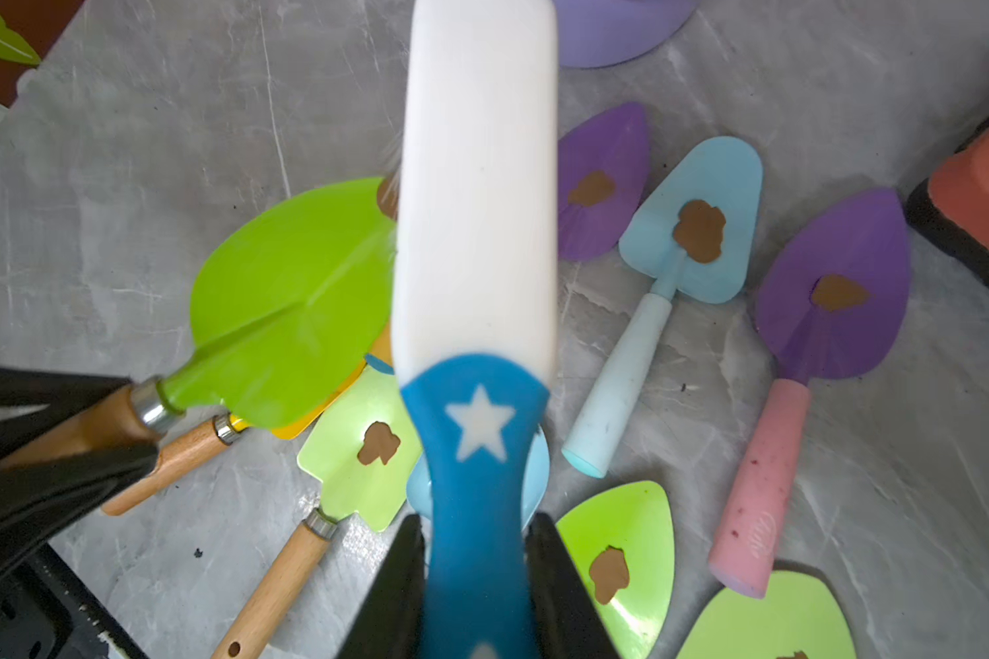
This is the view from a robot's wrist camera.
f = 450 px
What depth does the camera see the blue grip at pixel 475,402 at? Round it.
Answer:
The depth of the blue grip at pixel 475,402 is 3 inches.
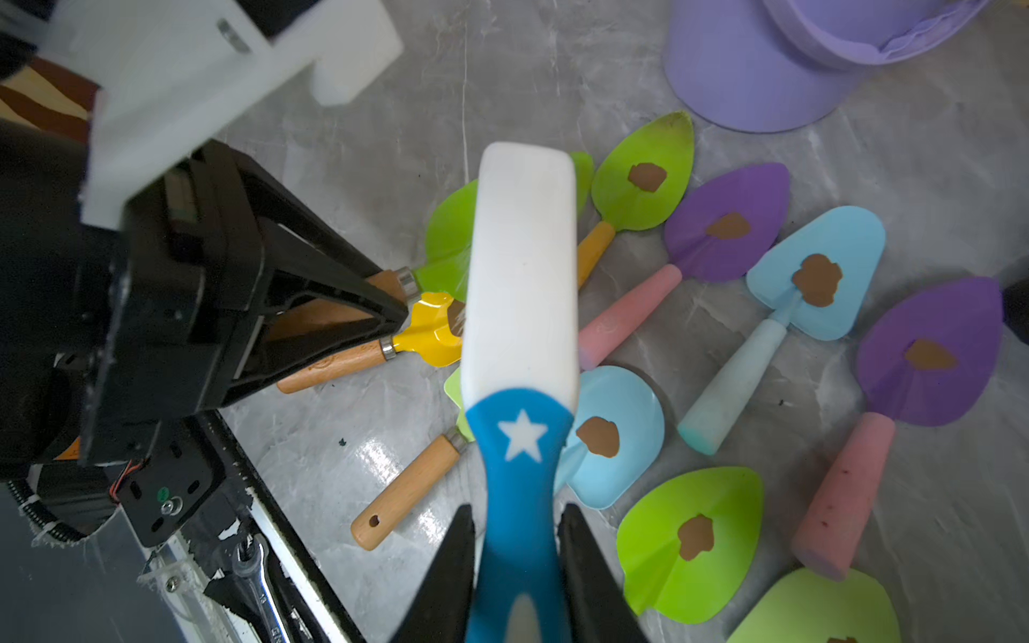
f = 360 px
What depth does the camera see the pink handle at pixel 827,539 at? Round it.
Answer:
The depth of the pink handle at pixel 827,539 is 8 inches.
